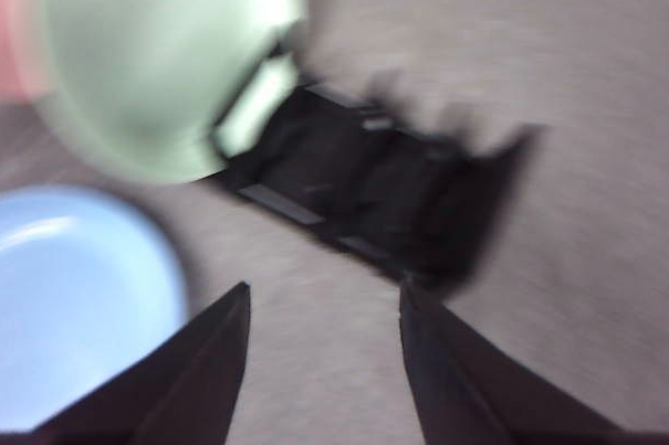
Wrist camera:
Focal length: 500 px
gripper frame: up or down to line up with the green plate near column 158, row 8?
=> up
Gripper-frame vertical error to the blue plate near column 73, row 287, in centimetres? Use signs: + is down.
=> 12.1
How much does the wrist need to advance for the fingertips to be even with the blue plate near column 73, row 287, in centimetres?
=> 18.7
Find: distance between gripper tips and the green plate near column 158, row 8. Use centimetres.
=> 27.3
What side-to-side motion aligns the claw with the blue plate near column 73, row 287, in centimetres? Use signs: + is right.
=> -17.1
